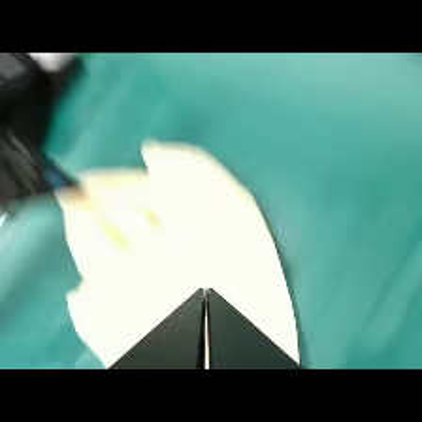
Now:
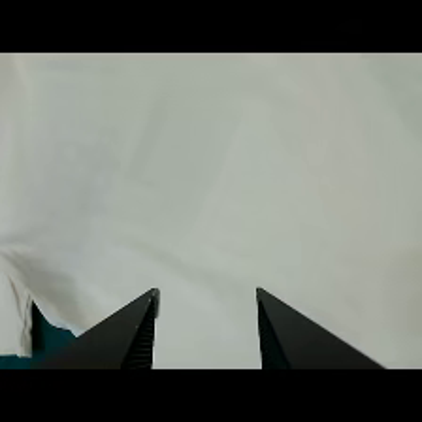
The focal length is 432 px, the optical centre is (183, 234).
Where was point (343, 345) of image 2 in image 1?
on the gripper
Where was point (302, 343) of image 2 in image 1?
on the gripper
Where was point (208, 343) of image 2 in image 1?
out of view
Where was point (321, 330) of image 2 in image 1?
on the gripper
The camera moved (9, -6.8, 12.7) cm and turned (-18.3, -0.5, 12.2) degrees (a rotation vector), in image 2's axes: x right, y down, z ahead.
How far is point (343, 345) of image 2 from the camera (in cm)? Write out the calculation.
Match in image 1: it moves with the camera, so can't triangulate
Depth by eye ≈ 11.4 cm
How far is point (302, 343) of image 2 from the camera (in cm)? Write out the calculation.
Match in image 1: it moves with the camera, so can't triangulate
Depth by eye ≈ 11.6 cm
